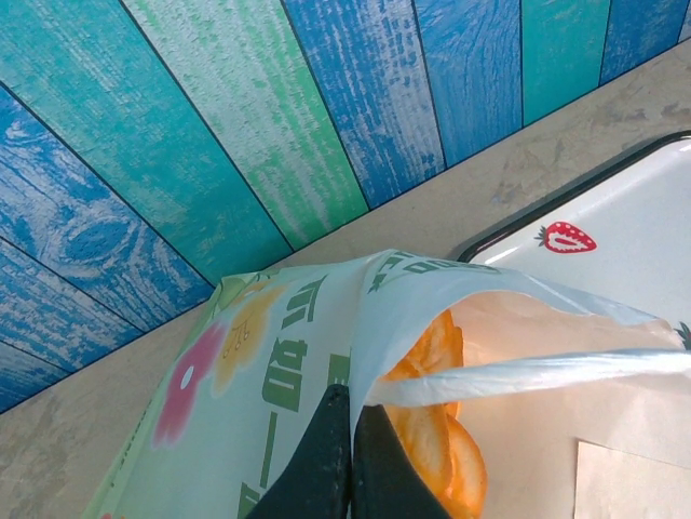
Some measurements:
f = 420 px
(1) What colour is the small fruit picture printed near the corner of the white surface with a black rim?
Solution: Red
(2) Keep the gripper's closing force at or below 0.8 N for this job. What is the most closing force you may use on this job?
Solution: 0.8 N
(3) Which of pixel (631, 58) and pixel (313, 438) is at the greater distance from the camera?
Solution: pixel (631, 58)
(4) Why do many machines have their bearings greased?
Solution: Grease reduces friction and wear between the moving parts.
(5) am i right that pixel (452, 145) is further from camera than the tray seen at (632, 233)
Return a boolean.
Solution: True
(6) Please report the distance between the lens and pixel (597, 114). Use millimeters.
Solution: 415
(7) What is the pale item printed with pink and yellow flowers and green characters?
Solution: A plastic bag
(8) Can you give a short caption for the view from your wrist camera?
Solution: Gripper at an open bag of bread
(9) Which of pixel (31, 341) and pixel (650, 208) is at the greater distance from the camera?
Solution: pixel (31, 341)
